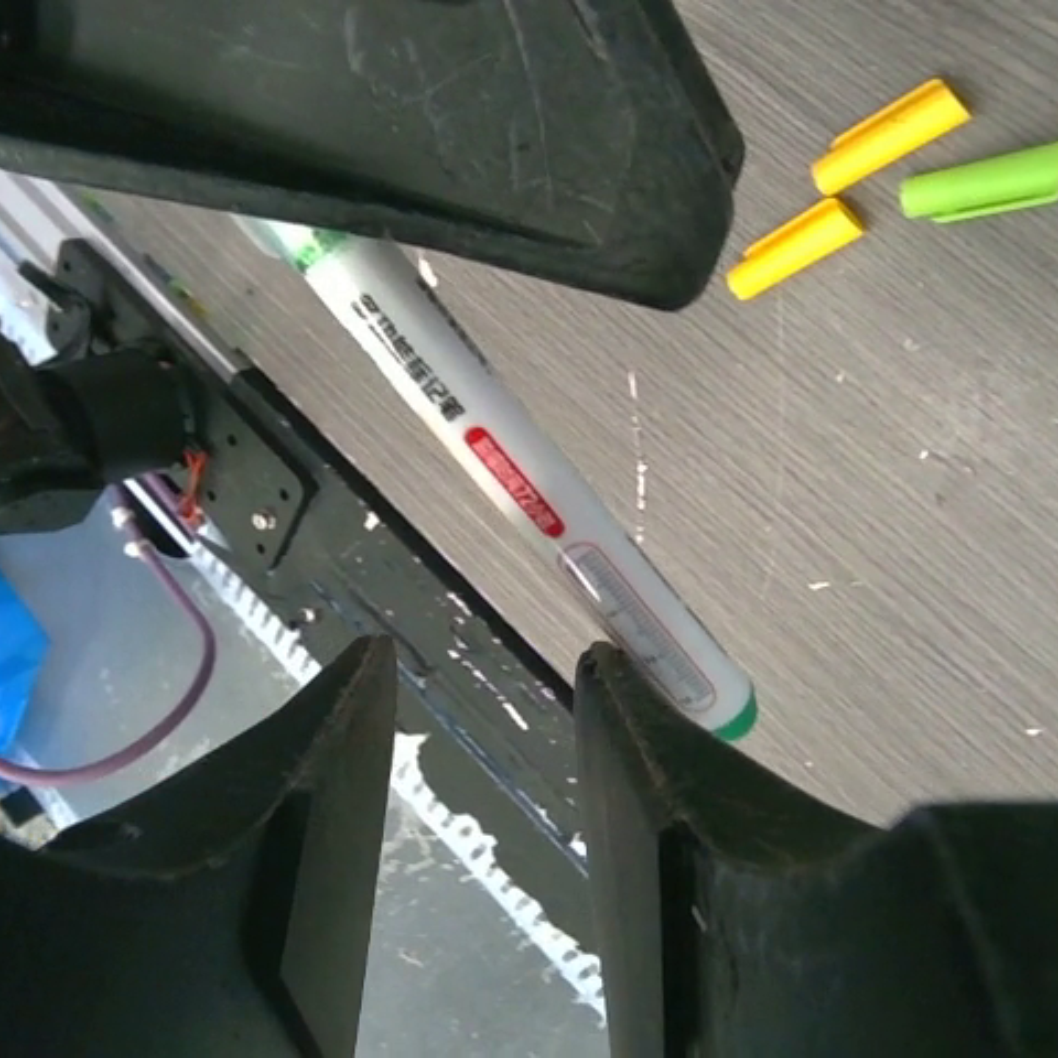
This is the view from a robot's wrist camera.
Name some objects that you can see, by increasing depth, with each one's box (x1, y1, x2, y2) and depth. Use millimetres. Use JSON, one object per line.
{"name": "white marker", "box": [251, 223, 756, 741], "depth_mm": 111}
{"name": "yellow marker cap", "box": [811, 79, 970, 194], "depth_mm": 250}

